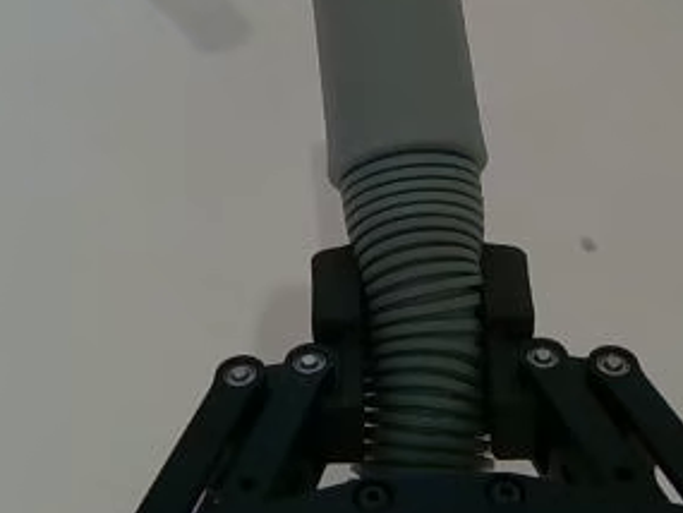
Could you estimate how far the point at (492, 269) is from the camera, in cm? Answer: 16 cm
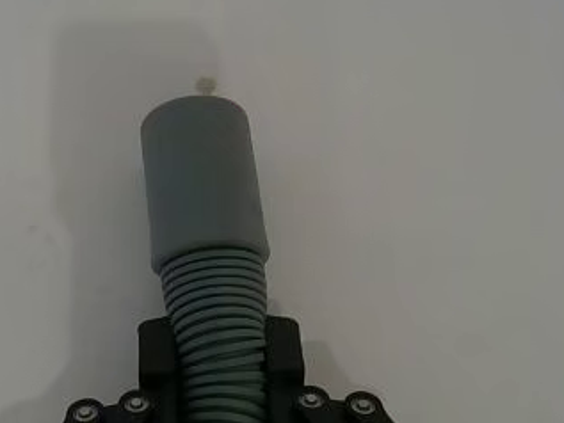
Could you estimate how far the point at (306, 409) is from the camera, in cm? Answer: 15 cm
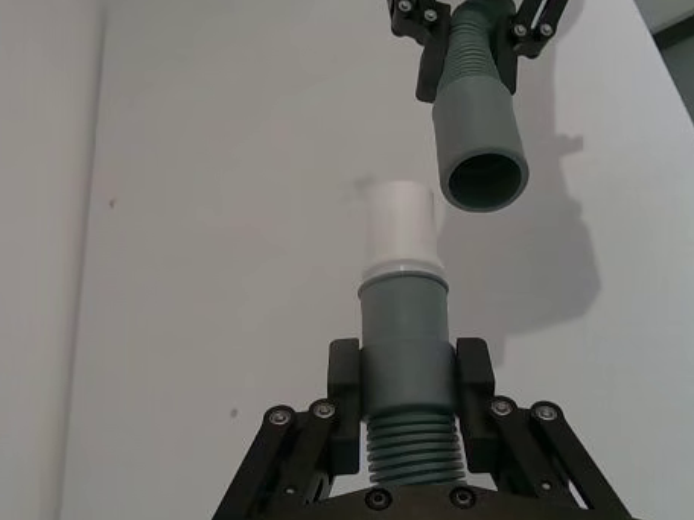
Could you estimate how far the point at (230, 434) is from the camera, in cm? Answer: 35 cm
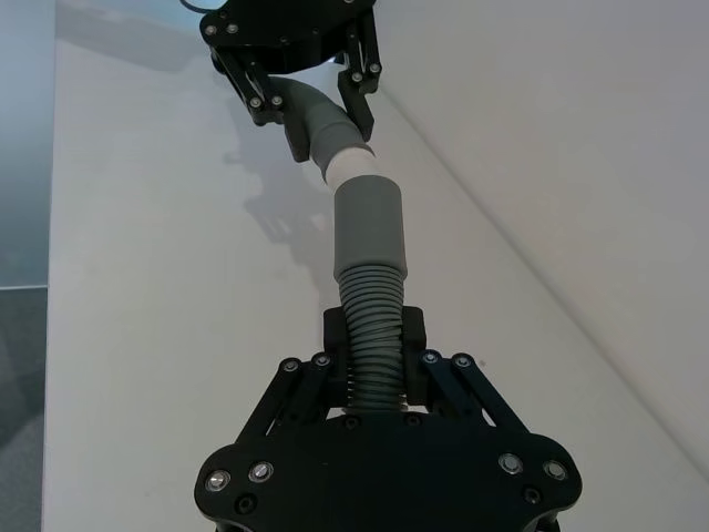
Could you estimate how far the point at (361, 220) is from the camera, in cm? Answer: 18 cm
